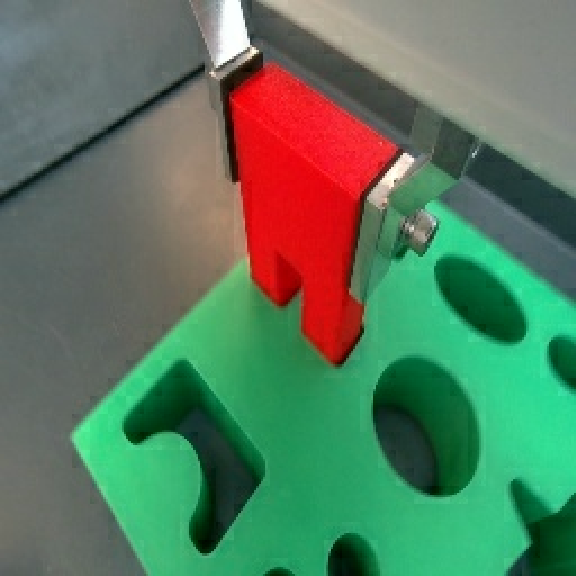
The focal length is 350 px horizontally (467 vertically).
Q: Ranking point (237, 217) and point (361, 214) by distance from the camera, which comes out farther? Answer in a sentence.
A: Point (237, 217) is more distant.
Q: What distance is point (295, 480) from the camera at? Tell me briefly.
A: Approximately 15.5 cm.
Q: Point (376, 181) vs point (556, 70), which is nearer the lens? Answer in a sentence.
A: Point (556, 70) is nearer the lens.
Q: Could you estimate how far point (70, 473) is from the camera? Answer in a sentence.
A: The camera is 19.7 cm from point (70, 473).
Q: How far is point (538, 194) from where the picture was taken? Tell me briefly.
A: About 29.5 cm from the camera.
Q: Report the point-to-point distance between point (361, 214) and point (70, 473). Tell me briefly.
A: About 19.3 cm, straight-line.
